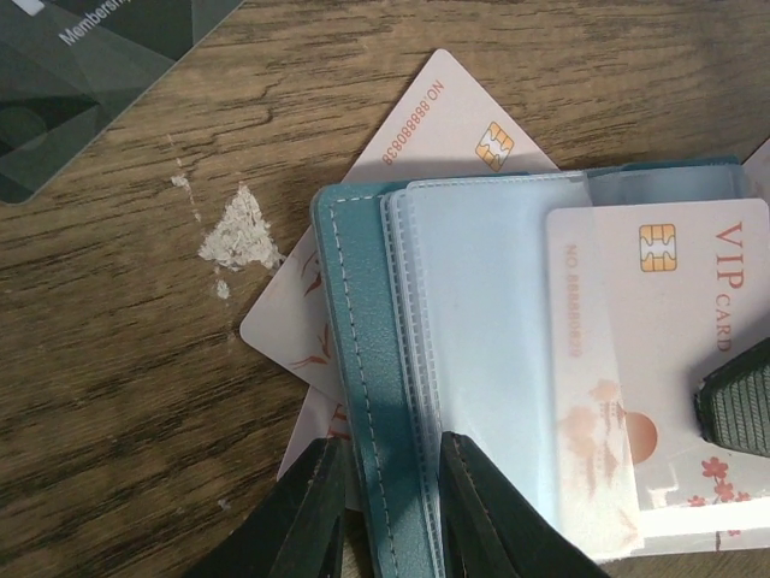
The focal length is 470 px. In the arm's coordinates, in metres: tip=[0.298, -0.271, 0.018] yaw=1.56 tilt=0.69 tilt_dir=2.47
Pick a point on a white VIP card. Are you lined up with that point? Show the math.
White VIP card: at (597, 482)
Spot straight below the gripper: (392, 465)
Offset right in the picture ≈ 0.051 m
Offset up in the picture ≈ -0.009 m
Picture right, in the arm's axes = (cos(yaw), sin(yaw)) = (cos(1.56), sin(1.56)) = (0.011, 1.000)
Picture up, in the arm's axes = (-sin(yaw), cos(yaw)) = (-1.000, 0.011)
Move = offset right × picture right + offset up × picture up = 0.051 × (0.011, 1.000) + (-0.009) × (-1.000, 0.011) = (0.010, 0.051) m
New position = tip + move = (0.298, -0.271) + (0.010, 0.051) = (0.308, -0.220) m
Distance to move = √(0.010² + 0.051²) = 0.052 m
Lined up (within 0.02 m)? 0.052 ≥ 0.02, so no
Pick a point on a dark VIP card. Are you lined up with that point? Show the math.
Dark VIP card: at (78, 59)
Spot straight below the gripper: (392, 465)
Offset right in the picture ≈ -0.058 m
Offset up in the picture ≈ 0.076 m
Picture right, in the arm's axes = (cos(yaw), sin(yaw)) = (cos(1.56), sin(1.56)) = (0.011, 1.000)
Picture up, in the arm's axes = (-sin(yaw), cos(yaw)) = (-1.000, 0.011)
Move = offset right × picture right + offset up × picture up = -0.058 × (0.011, 1.000) + 0.076 × (-1.000, 0.011) = (-0.077, -0.057) m
New position = tip + move = (0.298, -0.271) + (-0.077, -0.057) = (0.221, -0.328) m
Distance to move = √((-0.077)² + (-0.057)²) = 0.096 m
Lined up (within 0.02 m)? 0.096 ≥ 0.02, so no
